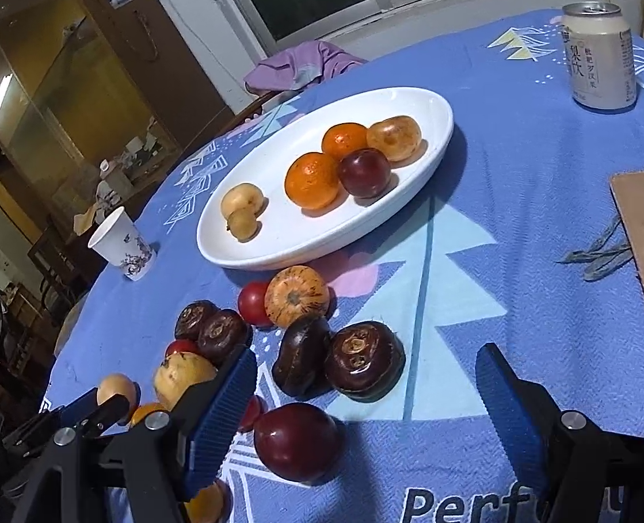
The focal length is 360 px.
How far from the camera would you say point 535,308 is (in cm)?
14.5

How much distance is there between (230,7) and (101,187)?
3.126 feet

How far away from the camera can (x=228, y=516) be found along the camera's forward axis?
0.157m

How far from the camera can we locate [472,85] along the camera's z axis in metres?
0.338

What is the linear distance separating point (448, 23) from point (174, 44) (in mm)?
1110

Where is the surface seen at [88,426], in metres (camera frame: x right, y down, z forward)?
(-0.179, 0.121, 0.202)

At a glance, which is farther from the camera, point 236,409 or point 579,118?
point 579,118

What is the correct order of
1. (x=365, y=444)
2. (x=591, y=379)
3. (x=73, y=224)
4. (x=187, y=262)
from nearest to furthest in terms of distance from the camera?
(x=591, y=379) → (x=365, y=444) → (x=187, y=262) → (x=73, y=224)

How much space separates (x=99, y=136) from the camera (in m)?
1.524

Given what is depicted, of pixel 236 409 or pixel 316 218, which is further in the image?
pixel 316 218

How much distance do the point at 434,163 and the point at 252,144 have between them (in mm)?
391

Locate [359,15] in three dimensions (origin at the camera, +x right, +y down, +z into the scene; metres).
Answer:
(0.122, -1.015, 1.208)

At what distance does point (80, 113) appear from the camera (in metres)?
1.393

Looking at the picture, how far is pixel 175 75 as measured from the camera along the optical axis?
121.4cm

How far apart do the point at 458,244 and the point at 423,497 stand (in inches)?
5.75

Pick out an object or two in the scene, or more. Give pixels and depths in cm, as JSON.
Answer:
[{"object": "drink can", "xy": [599, 56], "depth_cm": 17.5}, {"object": "dark plum", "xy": [296, 439], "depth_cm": 14.0}]

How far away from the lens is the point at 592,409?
4.08 inches

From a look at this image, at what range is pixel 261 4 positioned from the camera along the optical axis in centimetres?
125.2
